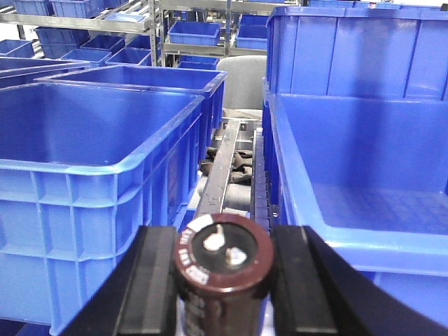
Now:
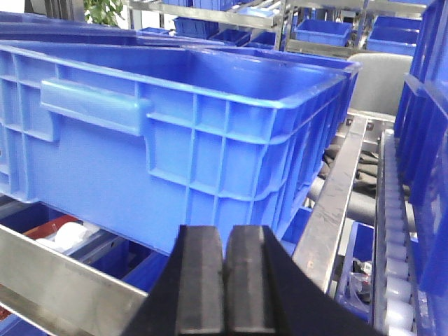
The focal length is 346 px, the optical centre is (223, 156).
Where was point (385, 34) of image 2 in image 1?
[251, 32]
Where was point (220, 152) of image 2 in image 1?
[70, 221]
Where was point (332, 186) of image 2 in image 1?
[206, 202]
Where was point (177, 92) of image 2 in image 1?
[12, 170]
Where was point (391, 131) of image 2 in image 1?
[261, 130]
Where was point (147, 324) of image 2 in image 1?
on the gripper
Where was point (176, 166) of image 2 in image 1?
[29, 239]
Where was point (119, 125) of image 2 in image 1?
out of view
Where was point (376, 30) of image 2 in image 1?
[242, 28]
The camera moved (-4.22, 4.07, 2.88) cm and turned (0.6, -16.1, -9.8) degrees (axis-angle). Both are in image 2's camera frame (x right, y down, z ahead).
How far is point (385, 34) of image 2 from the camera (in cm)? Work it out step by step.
Match in image 1: (251, 32)
Lens distortion: small
Corrected for the turn = (251, 32) rotated by (-0.6, 16.1, 9.8) degrees = (376, 43)
Disparity in x = 376 - 385 = -9 px, too small to triangulate
Estimated depth ≈ 226.7 cm
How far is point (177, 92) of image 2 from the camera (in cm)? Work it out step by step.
Match in image 1: (12, 170)
Lens distortion: small
Corrected for the turn = (12, 170) rotated by (-0.6, 16.1, 9.8) degrees = (128, 148)
Disparity in y = 148 - 92 = 56 px
Pixels from centre = 148 - 156 = -8 px
Depth = (focal length · move down - pixels from centre · move ahead) / disparity = (346 · 4.07 - (-8) · 2.88) / 56 = (1408.22 - (-23.04)) / 56 = 1431.26 / 56 = 25.6 cm
